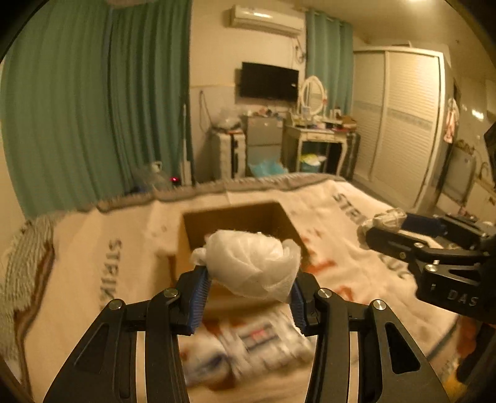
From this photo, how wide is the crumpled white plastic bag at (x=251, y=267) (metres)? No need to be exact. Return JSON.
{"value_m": 0.04}
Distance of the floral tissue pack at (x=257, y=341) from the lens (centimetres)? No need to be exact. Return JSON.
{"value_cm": 22}
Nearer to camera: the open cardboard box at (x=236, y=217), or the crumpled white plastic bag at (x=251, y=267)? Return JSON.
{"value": "crumpled white plastic bag"}
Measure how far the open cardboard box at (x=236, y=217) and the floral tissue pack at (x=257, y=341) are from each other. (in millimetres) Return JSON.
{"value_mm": 268}
